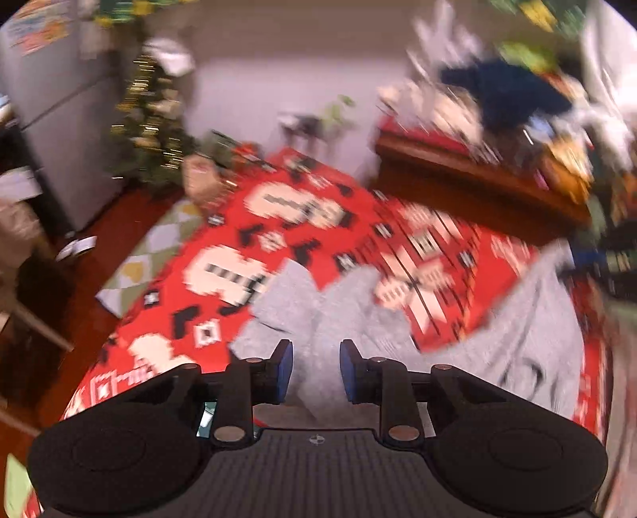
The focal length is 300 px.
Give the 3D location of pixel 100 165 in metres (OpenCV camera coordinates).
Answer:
(-1.012, -0.525, 1.030)

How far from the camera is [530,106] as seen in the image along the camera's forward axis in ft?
1.182

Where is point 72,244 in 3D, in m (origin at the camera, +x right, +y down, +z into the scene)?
(-1.135, -0.162, 1.016)

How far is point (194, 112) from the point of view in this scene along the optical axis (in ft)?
3.407

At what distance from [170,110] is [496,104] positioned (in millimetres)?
1138

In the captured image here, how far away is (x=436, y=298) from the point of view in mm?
281

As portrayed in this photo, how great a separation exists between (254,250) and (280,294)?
76 millimetres

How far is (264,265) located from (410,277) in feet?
0.499

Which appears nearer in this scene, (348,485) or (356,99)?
(348,485)

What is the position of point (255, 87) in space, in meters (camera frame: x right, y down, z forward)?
(-0.221, -0.679, 0.879)

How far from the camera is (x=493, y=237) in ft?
1.094

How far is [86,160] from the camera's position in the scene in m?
0.947

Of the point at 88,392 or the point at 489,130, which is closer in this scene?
the point at 88,392

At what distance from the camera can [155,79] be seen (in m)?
0.823

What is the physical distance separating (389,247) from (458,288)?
88 mm

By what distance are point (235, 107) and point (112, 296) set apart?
82.5cm

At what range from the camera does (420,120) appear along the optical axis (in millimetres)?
492

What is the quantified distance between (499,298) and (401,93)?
425mm

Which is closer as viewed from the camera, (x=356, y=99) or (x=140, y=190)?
(x=356, y=99)

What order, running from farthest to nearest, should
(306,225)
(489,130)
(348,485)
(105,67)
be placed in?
(105,67) → (489,130) → (306,225) → (348,485)

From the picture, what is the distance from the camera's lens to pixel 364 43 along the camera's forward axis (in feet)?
2.075

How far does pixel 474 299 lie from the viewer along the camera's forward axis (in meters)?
0.280

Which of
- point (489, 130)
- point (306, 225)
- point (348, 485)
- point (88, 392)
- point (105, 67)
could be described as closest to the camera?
point (348, 485)
